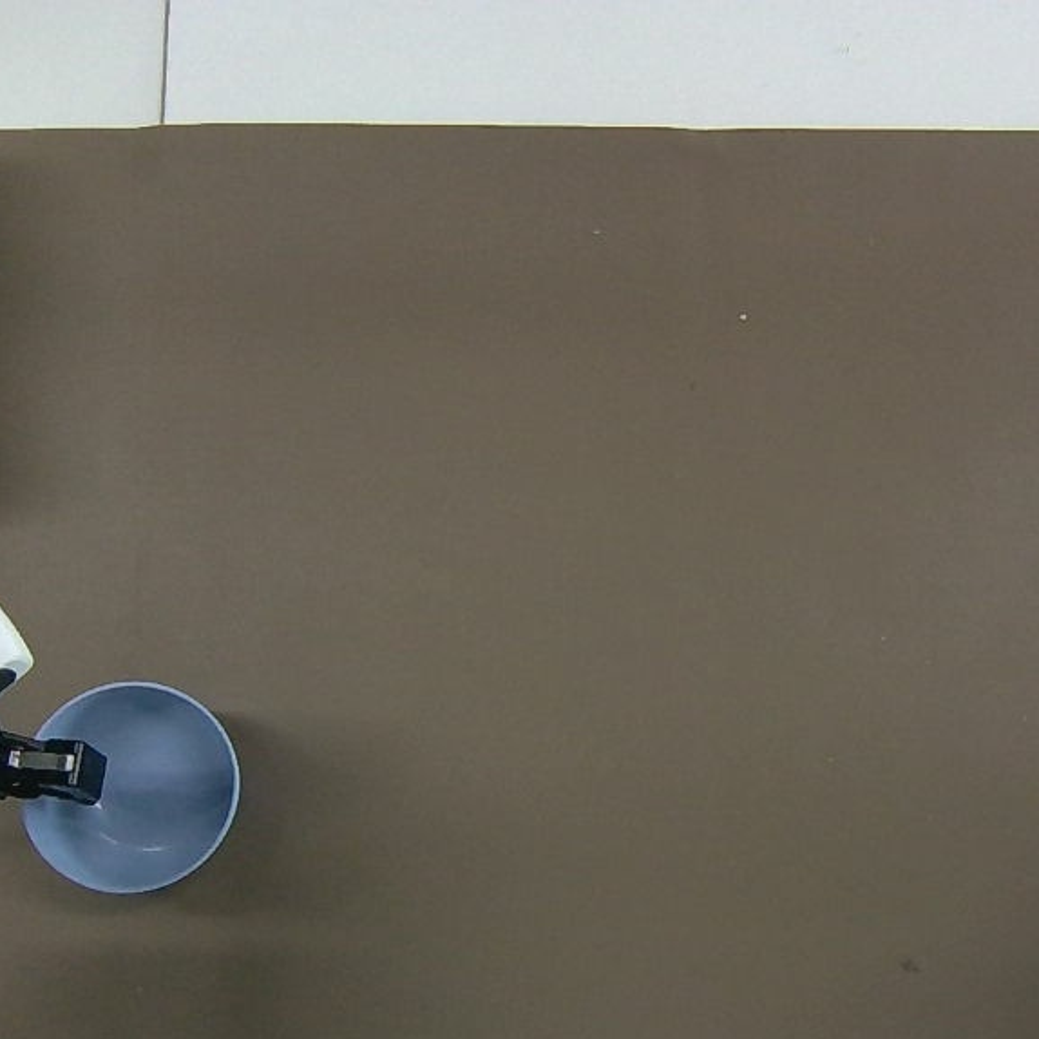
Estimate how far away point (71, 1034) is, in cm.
81.9
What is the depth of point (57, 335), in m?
0.89
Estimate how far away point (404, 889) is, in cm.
84.4
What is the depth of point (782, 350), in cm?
88.1
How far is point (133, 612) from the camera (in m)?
0.85
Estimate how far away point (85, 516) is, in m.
0.87
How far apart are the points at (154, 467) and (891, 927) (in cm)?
60.4
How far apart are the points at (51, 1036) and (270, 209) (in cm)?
59.1
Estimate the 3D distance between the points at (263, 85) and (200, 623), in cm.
39.9
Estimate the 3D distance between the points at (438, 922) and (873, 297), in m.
0.53
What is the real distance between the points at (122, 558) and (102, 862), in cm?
21.0
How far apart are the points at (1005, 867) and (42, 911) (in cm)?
65.4
